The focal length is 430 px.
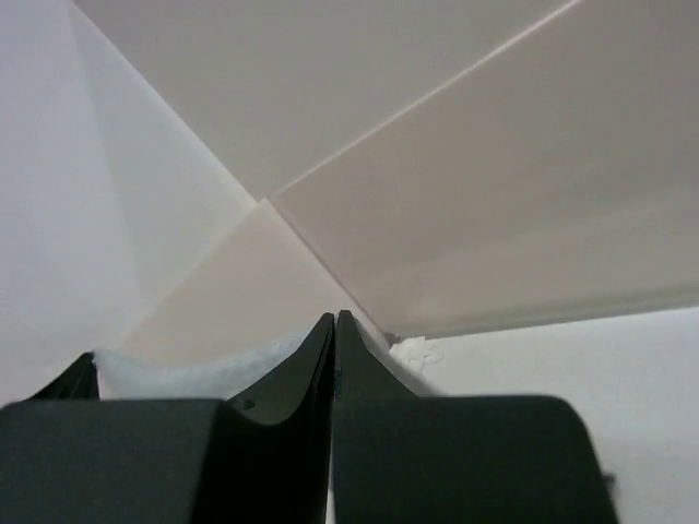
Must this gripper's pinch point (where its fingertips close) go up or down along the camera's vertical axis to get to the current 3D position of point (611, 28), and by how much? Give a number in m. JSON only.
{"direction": "up", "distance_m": 0.326}

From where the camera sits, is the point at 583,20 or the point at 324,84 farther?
the point at 324,84

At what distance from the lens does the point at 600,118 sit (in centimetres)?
62.6

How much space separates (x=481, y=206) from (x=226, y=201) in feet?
2.061

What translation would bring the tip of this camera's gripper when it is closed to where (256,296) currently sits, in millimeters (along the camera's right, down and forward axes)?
(-233, 57, 924)

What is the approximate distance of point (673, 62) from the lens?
21.35 inches

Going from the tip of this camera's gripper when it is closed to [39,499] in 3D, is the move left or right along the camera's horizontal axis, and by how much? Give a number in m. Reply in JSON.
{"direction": "left", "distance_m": 0.017}

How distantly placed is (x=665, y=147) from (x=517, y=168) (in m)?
0.211

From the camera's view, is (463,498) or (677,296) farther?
(677,296)

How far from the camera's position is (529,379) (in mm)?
849

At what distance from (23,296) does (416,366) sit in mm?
846

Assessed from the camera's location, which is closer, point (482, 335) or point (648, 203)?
point (648, 203)

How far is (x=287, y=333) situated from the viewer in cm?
111.6

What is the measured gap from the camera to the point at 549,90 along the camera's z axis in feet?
2.082

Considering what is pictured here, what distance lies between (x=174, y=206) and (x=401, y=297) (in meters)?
0.613

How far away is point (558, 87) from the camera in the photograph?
24.67 inches

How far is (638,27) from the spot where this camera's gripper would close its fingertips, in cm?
62.2

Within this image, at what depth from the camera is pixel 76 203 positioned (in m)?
0.858

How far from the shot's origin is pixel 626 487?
23.55 inches

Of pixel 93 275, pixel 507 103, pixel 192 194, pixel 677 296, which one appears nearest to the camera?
pixel 507 103

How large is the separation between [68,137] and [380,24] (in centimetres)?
67.1

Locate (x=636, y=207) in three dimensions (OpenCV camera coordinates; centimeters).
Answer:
(46.3, -9.4, 69.2)

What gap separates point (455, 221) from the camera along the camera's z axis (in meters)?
0.887

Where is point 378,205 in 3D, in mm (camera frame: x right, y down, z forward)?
(60, -135, 964)

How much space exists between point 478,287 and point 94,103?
95.2 cm

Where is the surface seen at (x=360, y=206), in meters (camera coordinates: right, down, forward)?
(0.022, -0.136, 0.994)

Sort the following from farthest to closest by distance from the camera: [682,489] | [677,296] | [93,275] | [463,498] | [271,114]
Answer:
[271,114]
[93,275]
[677,296]
[682,489]
[463,498]
